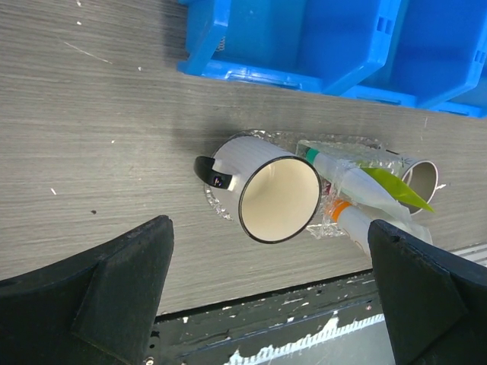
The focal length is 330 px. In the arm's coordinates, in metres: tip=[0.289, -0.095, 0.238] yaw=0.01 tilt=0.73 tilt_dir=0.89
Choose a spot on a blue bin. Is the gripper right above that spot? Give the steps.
Blue bin: at (298, 45)
Where the gripper would land: (163, 138)
Error right in the image ≈ 0.155 m
Error up in the image ≈ 0.092 m
Image right, in the arm's axes = (cos(yaw), sin(yaw)) = (cos(0.01), sin(0.01)) = (1.000, 0.010)
Image up, in the arm's axes = (-sin(yaw), cos(yaw)) = (-0.010, 1.000)
Move = error right × image right + error up × image up = 0.155 × (1.000, 0.010) + 0.092 × (-0.010, 1.000) = (0.154, 0.094) m
Goal = tip + move = (0.289, -0.095) + (0.154, 0.094) = (0.443, -0.001) m
Distance to move = √(0.154² + 0.094²) = 0.180 m
Lined up (within 0.02 m)? 0.180 ≥ 0.02, so no
